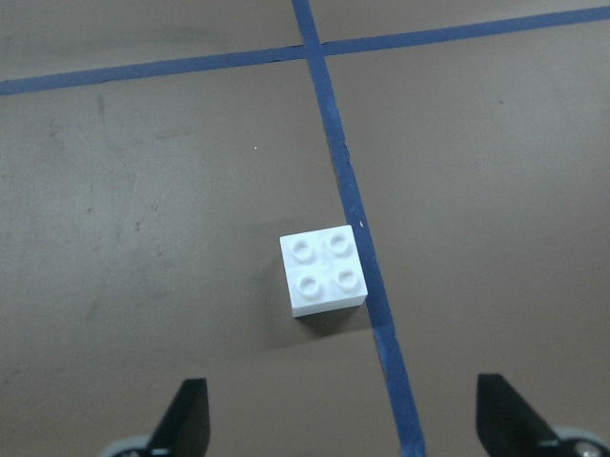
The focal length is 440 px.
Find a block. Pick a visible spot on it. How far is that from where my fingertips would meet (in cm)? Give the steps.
Where the fingertips would meet: at (339, 387), depth ≈ 16.0 cm
Block: at (325, 278), depth ≈ 18.3 cm
Ahead = object depth − fingertip depth = 18.3 − 16.0 = 2.3 cm
Right of the fingertips ≈ -0.4 cm
Down from the fingertips ≈ -3.7 cm
Total distance = √(ahead² + right² + down²) = √(2.3² + (-0.4)² + (-3.7)²) = 4.4 cm
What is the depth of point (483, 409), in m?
0.141
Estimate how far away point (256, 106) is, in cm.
24.0
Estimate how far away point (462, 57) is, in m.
0.257
